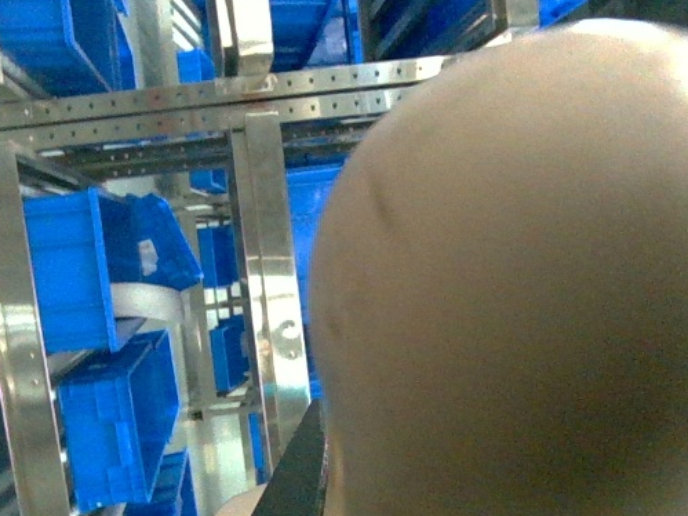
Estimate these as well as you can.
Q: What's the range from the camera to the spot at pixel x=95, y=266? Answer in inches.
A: 46.0 in
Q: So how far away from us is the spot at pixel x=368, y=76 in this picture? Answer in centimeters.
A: 129.1 cm
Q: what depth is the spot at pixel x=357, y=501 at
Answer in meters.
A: 0.061 m
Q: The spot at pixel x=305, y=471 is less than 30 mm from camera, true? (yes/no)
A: No
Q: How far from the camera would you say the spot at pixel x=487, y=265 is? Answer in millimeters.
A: 50 mm
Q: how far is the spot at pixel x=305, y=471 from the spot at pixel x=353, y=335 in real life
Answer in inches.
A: 1.2 in
